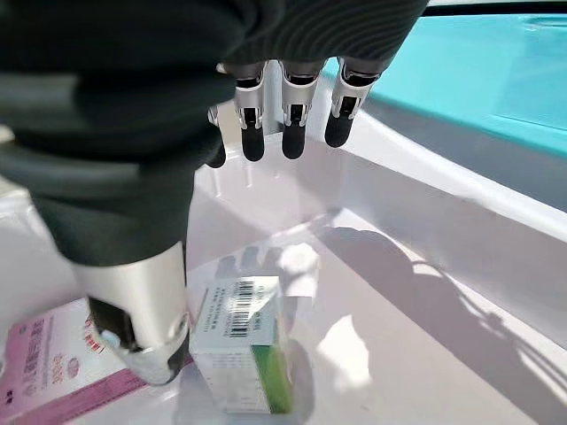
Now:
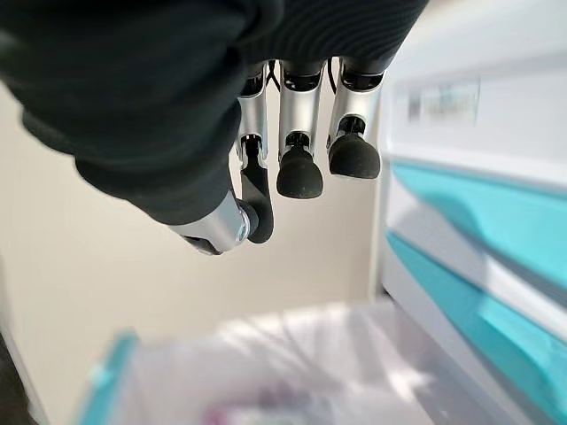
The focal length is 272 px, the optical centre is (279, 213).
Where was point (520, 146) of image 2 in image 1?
out of view
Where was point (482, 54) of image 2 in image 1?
out of view
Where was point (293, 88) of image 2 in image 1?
on the gripper
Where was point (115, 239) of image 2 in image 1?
out of view
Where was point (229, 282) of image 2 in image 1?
hidden
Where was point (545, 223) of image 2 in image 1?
out of view
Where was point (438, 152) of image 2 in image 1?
out of view
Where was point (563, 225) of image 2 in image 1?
out of view
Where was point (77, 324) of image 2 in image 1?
out of view
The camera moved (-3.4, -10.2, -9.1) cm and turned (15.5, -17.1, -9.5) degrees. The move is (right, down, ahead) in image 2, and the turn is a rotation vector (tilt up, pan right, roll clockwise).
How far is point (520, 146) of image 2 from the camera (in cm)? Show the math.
Same point in image 1: out of view, so can't triangulate
Depth by eye ≈ 16.8 cm
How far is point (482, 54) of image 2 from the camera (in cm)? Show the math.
Same point in image 1: out of view, so can't triangulate
Depth by eye ≈ 18.9 cm
